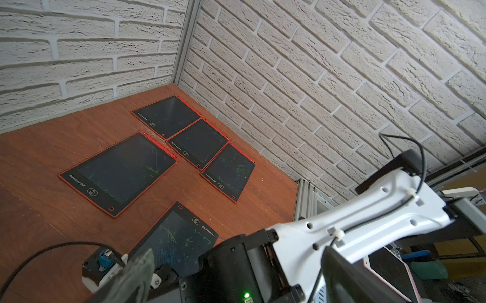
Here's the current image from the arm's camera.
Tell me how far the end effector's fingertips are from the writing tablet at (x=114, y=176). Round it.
43 cm
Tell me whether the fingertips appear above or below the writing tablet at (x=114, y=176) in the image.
below
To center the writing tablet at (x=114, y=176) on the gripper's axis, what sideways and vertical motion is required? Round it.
left: 30 cm; down: 13 cm
